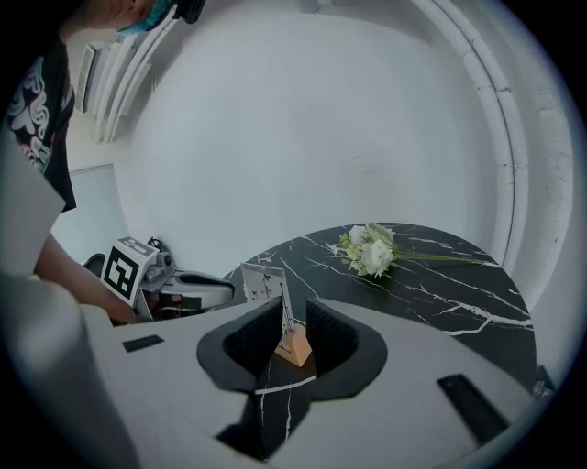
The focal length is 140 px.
**Question:** Quick one: depth of point (x=276, y=189)?
**Answer:** 26.2 inches.

**Question:** Estimate depth: point (x=310, y=158).
**Answer:** 22.4 inches.

**Question:** Give me the depth of point (x=316, y=227).
**Answer:** 26.3 inches.

